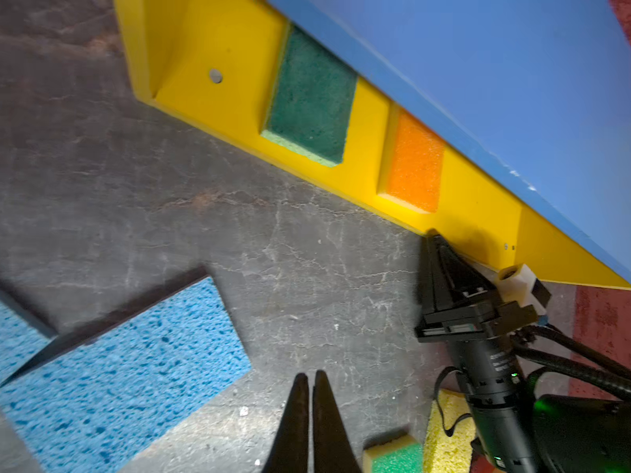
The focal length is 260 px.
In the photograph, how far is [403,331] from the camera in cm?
30.6

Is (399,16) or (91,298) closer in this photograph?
(399,16)

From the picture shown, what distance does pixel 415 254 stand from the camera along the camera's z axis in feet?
1.043

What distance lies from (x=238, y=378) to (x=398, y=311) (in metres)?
0.180

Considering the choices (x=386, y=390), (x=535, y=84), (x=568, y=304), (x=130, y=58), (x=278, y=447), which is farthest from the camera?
(x=568, y=304)

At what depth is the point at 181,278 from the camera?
195 millimetres

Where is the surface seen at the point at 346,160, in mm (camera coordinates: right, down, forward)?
(30, -68, 256)

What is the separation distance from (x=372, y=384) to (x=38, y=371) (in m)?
0.264

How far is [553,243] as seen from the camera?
0.373 metres

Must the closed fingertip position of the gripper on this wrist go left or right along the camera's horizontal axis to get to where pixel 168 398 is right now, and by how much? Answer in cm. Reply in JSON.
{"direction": "left", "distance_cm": 9.5}

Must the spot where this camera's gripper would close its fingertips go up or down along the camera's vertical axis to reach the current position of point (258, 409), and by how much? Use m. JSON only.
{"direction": "down", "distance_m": 0.084}

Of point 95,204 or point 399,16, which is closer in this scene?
point 399,16

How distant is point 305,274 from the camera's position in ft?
0.803

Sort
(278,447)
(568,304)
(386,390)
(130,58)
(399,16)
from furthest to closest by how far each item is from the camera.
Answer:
1. (568,304)
2. (386,390)
3. (130,58)
4. (399,16)
5. (278,447)

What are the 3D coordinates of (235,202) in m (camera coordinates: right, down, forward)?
(-0.065, -0.026, 0.215)

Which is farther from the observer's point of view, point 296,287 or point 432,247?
point 432,247

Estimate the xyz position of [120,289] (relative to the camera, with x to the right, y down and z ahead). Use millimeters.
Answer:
(-131, 33, 177)

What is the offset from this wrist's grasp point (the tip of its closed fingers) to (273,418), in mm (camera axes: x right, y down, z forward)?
(-34, 94, 132)

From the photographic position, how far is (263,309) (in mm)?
224

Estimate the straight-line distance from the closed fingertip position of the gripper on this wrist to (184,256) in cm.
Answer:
14.4

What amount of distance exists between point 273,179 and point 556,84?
211 millimetres

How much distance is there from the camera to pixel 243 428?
0.215 metres

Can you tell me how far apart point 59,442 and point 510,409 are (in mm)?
326

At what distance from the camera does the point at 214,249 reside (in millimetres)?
206

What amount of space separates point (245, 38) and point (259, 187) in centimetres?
10.9

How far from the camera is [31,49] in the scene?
15.7 centimetres

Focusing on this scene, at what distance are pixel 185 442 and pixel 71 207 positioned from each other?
171 mm
